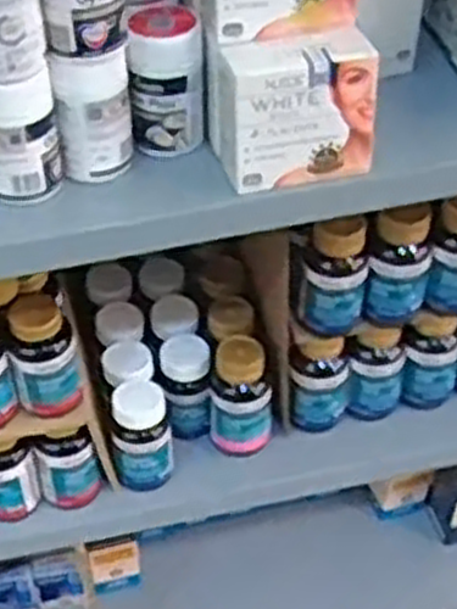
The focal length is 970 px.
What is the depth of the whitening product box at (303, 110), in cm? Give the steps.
Endpoints: (208, 110), (376, 110)
True size ≈ 11.0 cm
Size in pixels = 376 - 208 = 168 px
Depth = focal length × true size / size in pixels = 970 × 11.0 / 168 = 63.5 cm
